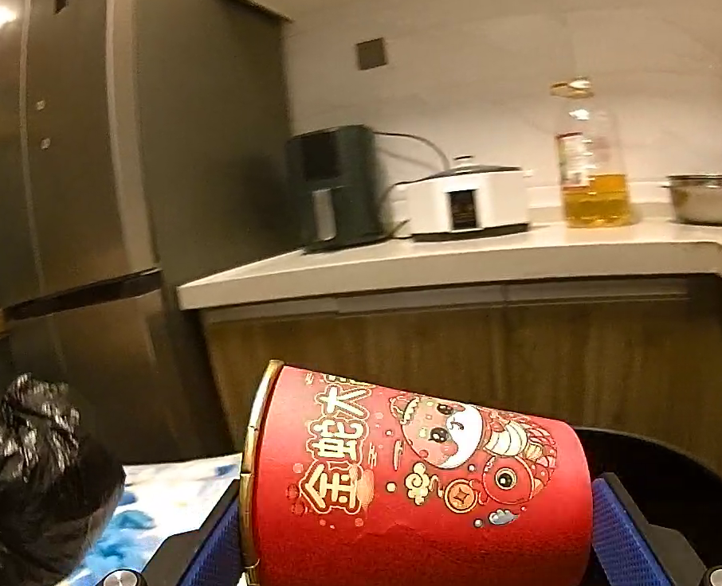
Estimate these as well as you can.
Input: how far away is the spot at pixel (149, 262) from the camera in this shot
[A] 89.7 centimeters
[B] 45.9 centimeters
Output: [A] 89.7 centimeters
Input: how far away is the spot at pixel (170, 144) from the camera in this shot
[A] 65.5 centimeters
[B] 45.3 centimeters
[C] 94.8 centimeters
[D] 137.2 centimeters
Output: [C] 94.8 centimeters
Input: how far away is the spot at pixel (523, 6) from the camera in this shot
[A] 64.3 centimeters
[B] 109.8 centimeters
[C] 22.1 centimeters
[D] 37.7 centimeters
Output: [B] 109.8 centimeters
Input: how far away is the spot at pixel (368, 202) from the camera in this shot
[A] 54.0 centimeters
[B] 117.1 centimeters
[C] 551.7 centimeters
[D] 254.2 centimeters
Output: [B] 117.1 centimeters
